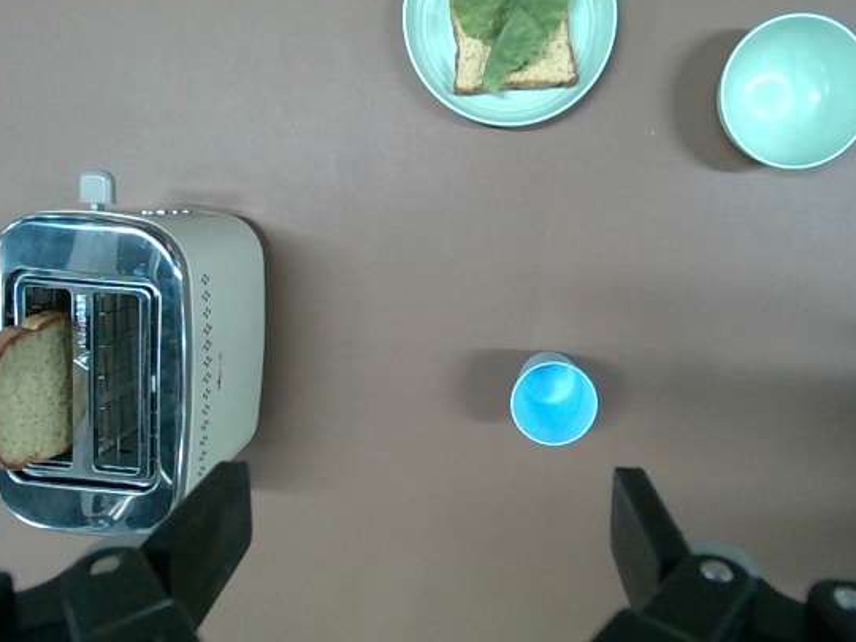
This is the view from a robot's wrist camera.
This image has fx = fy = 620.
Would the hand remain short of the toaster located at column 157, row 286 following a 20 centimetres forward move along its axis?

Yep

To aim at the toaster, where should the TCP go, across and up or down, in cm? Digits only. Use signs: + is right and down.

[-22.1, -2.4]

